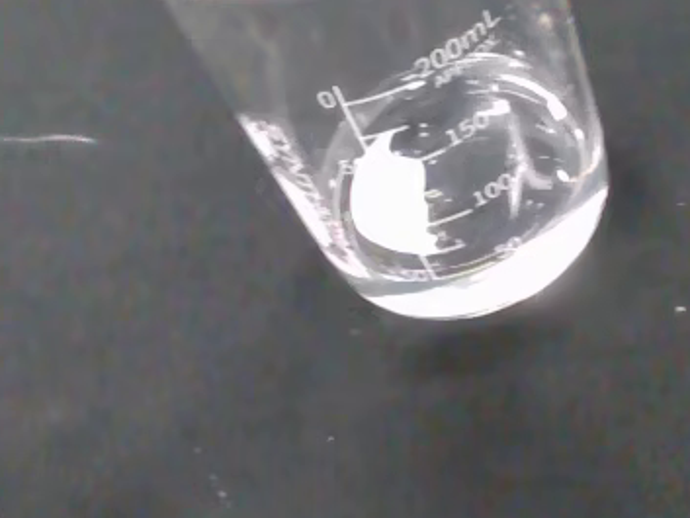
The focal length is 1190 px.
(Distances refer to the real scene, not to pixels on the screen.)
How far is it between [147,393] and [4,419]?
0.04m

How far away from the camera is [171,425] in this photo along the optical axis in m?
0.26

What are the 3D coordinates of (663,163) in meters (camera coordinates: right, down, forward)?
(0.068, -0.021, 0.255)

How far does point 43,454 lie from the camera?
0.27 metres

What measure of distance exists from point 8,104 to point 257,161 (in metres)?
0.09

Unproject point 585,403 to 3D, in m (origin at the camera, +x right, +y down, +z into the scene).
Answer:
(0.046, 0.028, 0.228)

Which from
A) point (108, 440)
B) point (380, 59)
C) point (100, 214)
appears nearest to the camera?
point (380, 59)

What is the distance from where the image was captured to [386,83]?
0.20m

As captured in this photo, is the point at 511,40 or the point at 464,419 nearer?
the point at 511,40

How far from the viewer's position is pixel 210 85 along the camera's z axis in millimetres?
320

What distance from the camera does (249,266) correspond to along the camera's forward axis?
0.28 metres

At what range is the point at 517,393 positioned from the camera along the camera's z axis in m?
0.23

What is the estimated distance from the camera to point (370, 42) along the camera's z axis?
19.0cm

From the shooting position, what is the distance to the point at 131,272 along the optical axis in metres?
0.29

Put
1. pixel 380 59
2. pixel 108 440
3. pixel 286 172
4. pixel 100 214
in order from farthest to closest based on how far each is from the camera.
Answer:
1. pixel 100 214
2. pixel 108 440
3. pixel 286 172
4. pixel 380 59

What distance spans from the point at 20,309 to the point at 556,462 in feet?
0.46

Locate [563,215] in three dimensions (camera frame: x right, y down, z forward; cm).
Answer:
(4.4, -0.9, 24.1)

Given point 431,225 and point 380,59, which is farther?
point 431,225

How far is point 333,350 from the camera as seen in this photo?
0.26 meters

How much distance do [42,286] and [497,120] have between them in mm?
135

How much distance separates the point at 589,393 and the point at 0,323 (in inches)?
5.79

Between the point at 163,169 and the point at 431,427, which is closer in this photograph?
the point at 431,427

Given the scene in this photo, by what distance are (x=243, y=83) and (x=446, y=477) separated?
0.08 m
